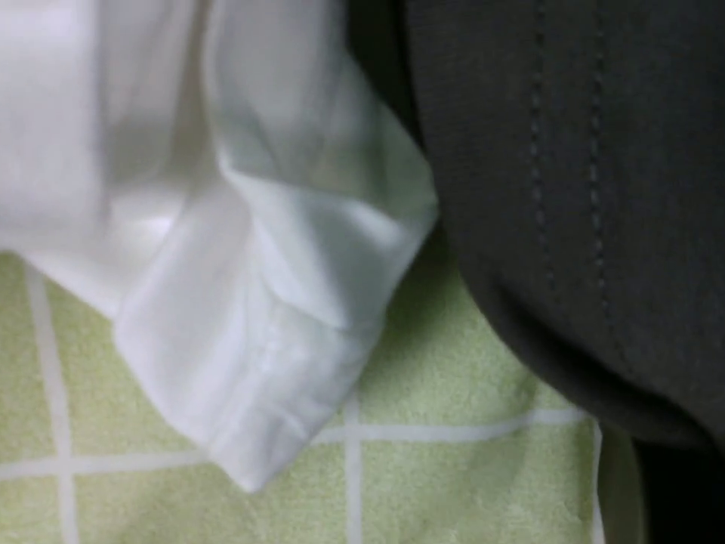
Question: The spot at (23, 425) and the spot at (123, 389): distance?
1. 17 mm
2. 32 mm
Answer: 1

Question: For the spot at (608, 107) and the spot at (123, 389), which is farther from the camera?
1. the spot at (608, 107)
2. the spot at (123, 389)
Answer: 2

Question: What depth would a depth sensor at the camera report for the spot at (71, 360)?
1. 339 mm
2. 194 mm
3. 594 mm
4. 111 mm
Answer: 4

